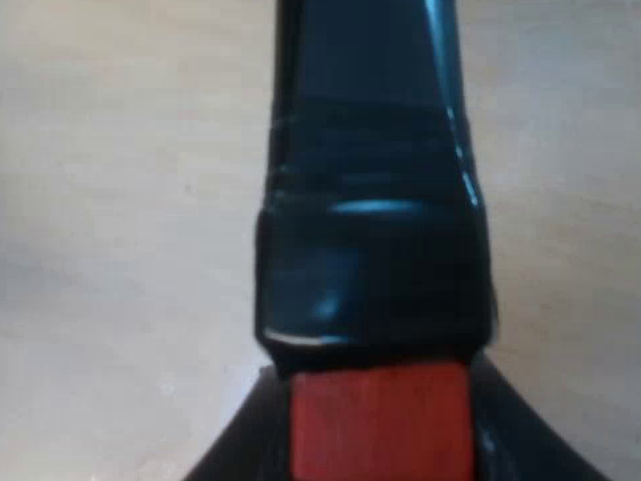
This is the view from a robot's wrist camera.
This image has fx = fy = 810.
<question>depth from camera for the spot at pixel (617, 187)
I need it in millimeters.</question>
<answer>Roughly 282 millimeters.</answer>
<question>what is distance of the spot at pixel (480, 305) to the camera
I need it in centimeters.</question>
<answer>It's 8.9 centimeters away.</answer>
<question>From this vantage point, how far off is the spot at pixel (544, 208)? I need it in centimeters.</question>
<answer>Looks like 28.1 centimeters.</answer>
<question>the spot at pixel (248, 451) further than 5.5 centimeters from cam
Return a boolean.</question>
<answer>True</answer>
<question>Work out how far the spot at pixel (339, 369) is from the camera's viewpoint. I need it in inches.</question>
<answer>It's roughly 3.5 inches from the lens.</answer>
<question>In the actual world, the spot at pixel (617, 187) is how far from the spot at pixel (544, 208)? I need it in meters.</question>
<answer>About 0.027 meters.</answer>
